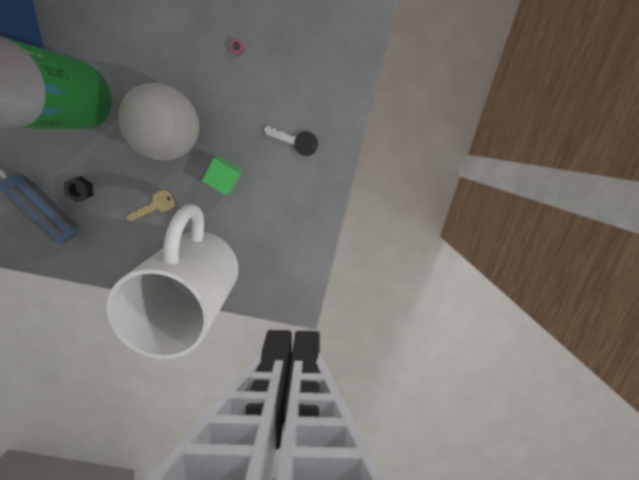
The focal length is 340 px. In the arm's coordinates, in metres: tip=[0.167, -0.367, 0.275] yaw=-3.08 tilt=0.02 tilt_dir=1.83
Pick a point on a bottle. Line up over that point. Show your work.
Bottle: pixel (53, 90)
Where the gripper would land: (311, 208)
Error right in the image ≈ -0.161 m
Error up in the image ≈ 0.088 m
Image right, in the arm's axes = (cos(yaw), sin(yaw)) = (cos(-3.08), sin(-3.08)) = (-0.998, -0.062)
Image up, in the arm's axes = (-sin(yaw), cos(yaw)) = (0.062, -0.998)
Move = error right × image right + error up × image up = -0.161 × (-0.998, -0.062) + 0.088 × (0.062, -0.998) = (0.166, -0.078) m
Target = tip + move = (0.167, -0.367) + (0.166, -0.078) = (0.333, -0.445) m
Distance to move = √(0.166² + (-0.078)²) = 0.183 m
Lined up before the move (within 0.02 m)? 0.183 ≥ 0.02, so no
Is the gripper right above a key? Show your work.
Key: pixel (299, 140)
Where the gripper would land: (311, 208)
Error right in the image ≈ -0.011 m
Error up in the image ≈ 0.060 m
Image right, in the arm's axes = (cos(yaw), sin(yaw)) = (cos(-3.08), sin(-3.08)) = (-0.998, -0.062)
Image up, in the arm's axes = (-sin(yaw), cos(yaw)) = (0.062, -0.998)
Move = error right × image right + error up × image up = -0.011 × (-0.998, -0.062) + 0.060 × (0.062, -0.998) = (0.015, -0.059) m
Target = tip + move = (0.167, -0.367) + (0.015, -0.059) = (0.182, -0.426) m
Distance to move = √(0.015² + (-0.059)²) = 0.061 m
Lined up (within 0.02 m)? 0.061 ≥ 0.02, so no
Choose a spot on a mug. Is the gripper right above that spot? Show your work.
Mug: pixel (164, 301)
Where the gripper would land: (311, 208)
Error right in the image ≈ -0.130 m
Error up in the image ≈ -0.082 m
Image right, in the arm's axes = (cos(yaw), sin(yaw)) = (cos(-3.08), sin(-3.08)) = (-0.998, -0.062)
Image up, in the arm's axes = (-sin(yaw), cos(yaw)) = (0.062, -0.998)
Move = error right × image right + error up × image up = -0.130 × (-0.998, -0.062) + (-0.082) × (0.062, -0.998) = (0.125, 0.090) m
Target = tip + move = (0.167, -0.367) + (0.125, 0.090) = (0.292, -0.277) m
Distance to move = √(0.125² + 0.090²) = 0.154 m
Lined up (within 0.02 m)? 0.154 ≥ 0.02, so no
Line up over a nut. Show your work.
Nut: pixel (233, 44)
Where the gripper would land: (311, 208)
Error right in the image ≈ -0.063 m
Error up in the image ≈ 0.132 m
Image right, in the arm's axes = (cos(yaw), sin(yaw)) = (cos(-3.08), sin(-3.08)) = (-0.998, -0.062)
Image up, in the arm's axes = (-sin(yaw), cos(yaw)) = (0.062, -0.998)
Move = error right × image right + error up × image up = -0.063 × (-0.998, -0.062) + 0.132 × (0.062, -0.998) = (0.071, -0.128) m
Target = tip + move = (0.167, -0.367) + (0.071, -0.128) = (0.238, -0.495) m
Distance to move = √(0.071² + (-0.128)²) = 0.146 m
Lined up before the move (within 0.02 m)? 0.146 ≥ 0.02, so no
